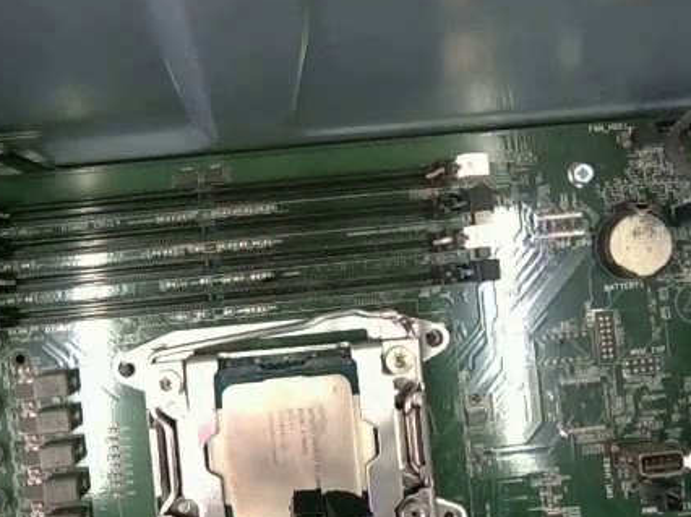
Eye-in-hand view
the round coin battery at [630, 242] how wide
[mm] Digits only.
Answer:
24
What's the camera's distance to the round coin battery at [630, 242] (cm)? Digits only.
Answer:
20
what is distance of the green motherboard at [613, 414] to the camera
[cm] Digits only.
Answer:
20
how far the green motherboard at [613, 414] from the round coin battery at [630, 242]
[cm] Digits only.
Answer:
5
